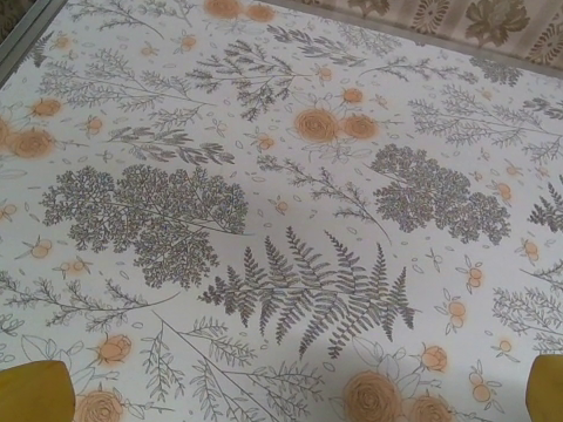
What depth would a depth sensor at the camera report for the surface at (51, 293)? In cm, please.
approx. 31.6 centimetres
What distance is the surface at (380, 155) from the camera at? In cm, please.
approx. 41.2 centimetres
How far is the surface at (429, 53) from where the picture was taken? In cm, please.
approx. 49.0 centimetres
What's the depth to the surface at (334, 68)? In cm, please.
approx. 46.0 centimetres
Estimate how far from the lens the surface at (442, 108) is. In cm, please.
approx. 45.0 centimetres
